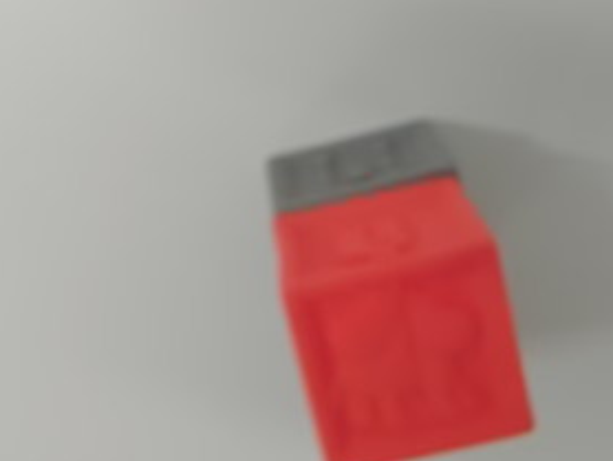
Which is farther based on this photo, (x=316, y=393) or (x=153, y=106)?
(x=153, y=106)

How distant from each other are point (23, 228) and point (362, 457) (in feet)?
0.50

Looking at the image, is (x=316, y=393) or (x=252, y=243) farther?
(x=252, y=243)

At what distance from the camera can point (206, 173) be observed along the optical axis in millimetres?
375

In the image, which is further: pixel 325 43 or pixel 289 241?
pixel 325 43

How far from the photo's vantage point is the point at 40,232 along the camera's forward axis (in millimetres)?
379

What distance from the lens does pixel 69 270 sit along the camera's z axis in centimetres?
38.3

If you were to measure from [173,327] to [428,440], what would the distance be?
13.1cm

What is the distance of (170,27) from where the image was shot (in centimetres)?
35.8

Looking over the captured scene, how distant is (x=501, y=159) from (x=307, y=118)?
6.7 centimetres

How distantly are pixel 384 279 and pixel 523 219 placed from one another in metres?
0.12

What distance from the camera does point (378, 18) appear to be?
362 millimetres

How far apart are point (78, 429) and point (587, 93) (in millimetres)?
212

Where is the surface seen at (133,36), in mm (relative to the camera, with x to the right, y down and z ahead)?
(-56, -63, 359)

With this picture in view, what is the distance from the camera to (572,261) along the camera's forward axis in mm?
393

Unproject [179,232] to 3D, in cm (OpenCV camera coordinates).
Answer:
(-4.3, 0.1, 38.2)

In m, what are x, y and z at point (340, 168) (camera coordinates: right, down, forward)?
(0.011, -0.019, 0.352)

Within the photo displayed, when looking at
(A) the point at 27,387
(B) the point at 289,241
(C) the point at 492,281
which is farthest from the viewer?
(A) the point at 27,387

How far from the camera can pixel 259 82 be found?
1.201 ft

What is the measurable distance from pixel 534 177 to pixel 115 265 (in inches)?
5.73

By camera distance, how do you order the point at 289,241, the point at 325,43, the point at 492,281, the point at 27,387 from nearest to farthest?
the point at 492,281 < the point at 289,241 < the point at 325,43 < the point at 27,387

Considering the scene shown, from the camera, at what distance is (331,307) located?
0.28m

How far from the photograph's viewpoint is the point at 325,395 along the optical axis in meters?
0.28
